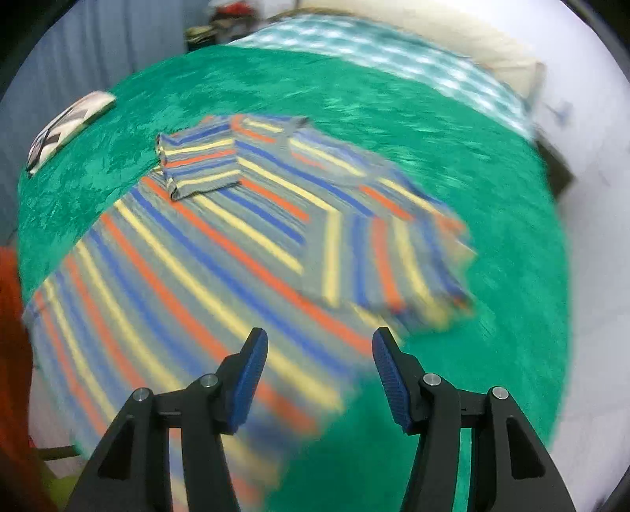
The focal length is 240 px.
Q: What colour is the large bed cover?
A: The large bed cover is green.
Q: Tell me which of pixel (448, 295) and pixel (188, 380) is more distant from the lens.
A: pixel (448, 295)
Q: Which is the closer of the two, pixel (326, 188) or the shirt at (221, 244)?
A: the shirt at (221, 244)
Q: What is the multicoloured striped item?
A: A striped shirt
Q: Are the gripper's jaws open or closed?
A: Open
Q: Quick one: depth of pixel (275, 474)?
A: 14.1cm
